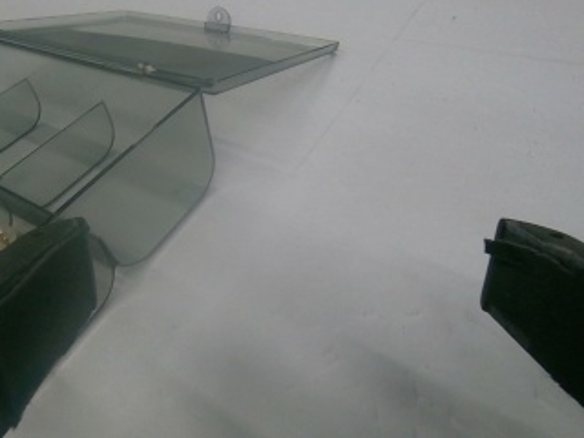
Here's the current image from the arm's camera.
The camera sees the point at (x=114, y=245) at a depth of 13.1 cm.
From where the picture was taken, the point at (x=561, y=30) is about 24.3 cm away.
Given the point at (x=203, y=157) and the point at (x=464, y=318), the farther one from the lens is the point at (x=203, y=157).
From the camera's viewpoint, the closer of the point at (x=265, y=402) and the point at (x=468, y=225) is the point at (x=265, y=402).
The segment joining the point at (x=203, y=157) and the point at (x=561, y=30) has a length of 22.5 cm.
